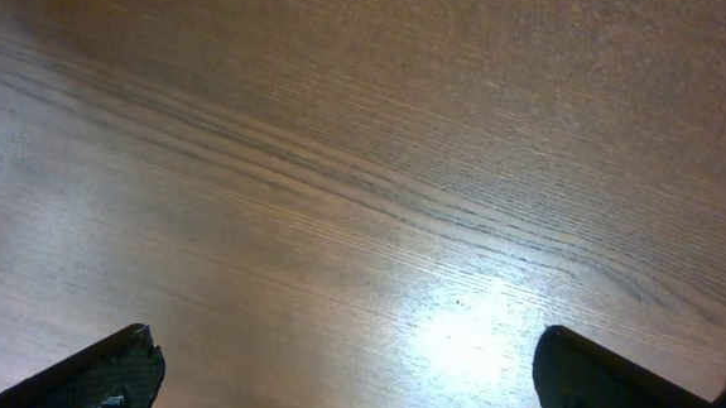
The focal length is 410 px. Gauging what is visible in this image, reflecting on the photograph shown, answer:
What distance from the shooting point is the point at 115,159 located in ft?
0.829

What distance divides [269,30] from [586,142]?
0.611 feet

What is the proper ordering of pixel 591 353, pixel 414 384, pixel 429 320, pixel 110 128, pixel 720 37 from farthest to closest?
1. pixel 414 384
2. pixel 429 320
3. pixel 110 128
4. pixel 720 37
5. pixel 591 353

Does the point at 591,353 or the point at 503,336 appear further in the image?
the point at 503,336

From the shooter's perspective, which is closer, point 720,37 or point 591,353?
point 591,353

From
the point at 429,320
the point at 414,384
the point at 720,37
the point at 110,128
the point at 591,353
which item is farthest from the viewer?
the point at 414,384

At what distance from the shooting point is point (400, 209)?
0.254 meters

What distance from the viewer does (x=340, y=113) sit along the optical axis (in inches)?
9.20

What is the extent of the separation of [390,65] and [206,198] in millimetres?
142

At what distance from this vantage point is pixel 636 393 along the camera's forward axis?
6.6 centimetres

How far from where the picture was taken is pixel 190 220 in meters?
0.266

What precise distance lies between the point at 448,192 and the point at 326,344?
143 mm

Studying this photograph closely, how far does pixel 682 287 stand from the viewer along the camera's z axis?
0.264 m

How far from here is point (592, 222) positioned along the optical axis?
0.251m

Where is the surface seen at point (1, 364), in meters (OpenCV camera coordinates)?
(-0.302, 0.134, 0.330)

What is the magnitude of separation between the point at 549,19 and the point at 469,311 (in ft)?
0.598

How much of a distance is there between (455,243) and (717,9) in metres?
0.176

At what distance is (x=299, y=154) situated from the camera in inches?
9.63

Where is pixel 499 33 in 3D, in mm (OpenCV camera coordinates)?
(71, -89, 214)

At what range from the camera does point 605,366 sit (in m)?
0.074

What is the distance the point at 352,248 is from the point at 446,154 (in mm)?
84

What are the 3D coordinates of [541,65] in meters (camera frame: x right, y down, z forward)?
(0.094, -0.074, 0.219)

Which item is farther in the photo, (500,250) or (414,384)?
(414,384)
